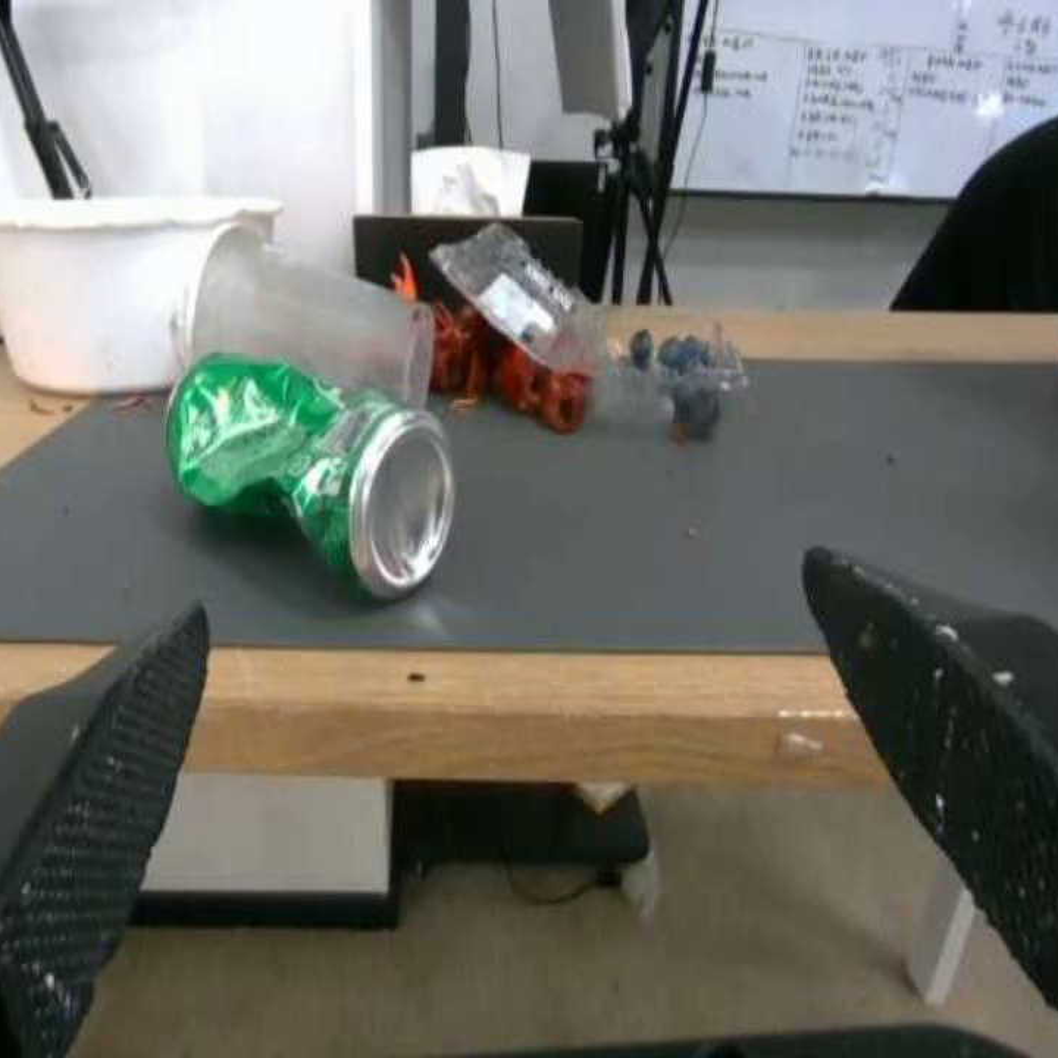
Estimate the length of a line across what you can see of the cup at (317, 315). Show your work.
Actual size ≈ 14.3 cm
Edge pixels: (193, 298), (432, 331)
Apparent size = √((432 - 193)² + (331 - 298)²) = 241 px
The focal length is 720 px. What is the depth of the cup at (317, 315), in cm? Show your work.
Distance = focal length × actual size / apparent size = 720 × 14.3 / 241 = 42.7 cm
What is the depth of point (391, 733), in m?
0.230
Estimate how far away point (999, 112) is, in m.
2.376
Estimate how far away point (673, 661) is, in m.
0.247
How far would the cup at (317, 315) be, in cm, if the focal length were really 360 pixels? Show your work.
Distance = focal length × actual size / apparent size = 360 × 14.3 / 241 = 21.4 cm
